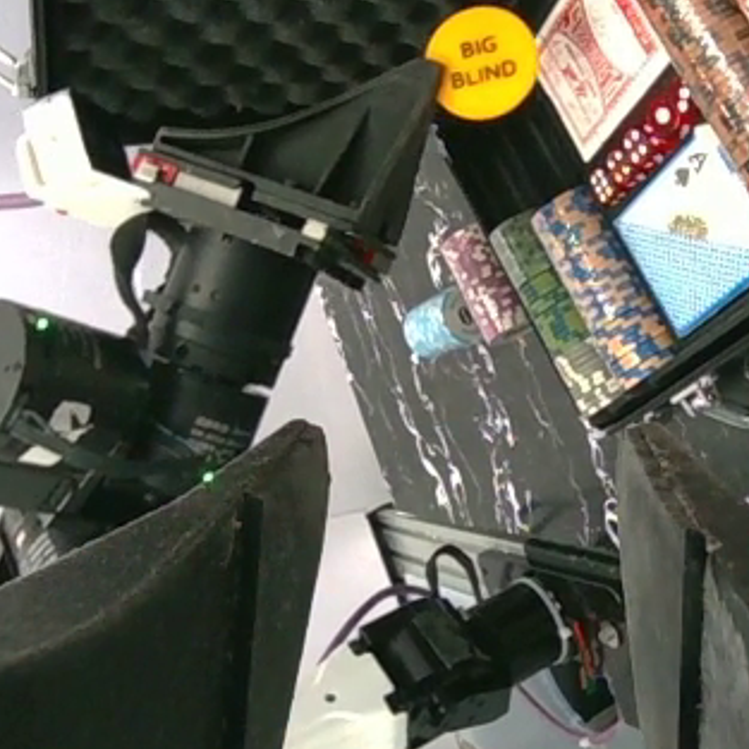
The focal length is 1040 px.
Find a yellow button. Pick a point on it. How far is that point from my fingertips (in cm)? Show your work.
Where the fingertips would meet: pixel (463, 440), depth ~ 14.9 cm
Yellow button: pixel (484, 44), depth ~ 43.9 cm
Ahead = object depth - fingertip depth = 43.9 - 14.9 = 29.0 cm
Right of the fingertips ~ -0.7 cm
Down from the fingertips ~ -13.3 cm
Total distance = sqrt(ahead**2 + right**2 + down**2) = sqrt(29.0**2 + (-0.7)**2 + (-13.3)**2) = 31.9 cm
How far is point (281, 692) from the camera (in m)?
0.120
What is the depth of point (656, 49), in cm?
44.1
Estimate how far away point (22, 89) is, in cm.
47.3
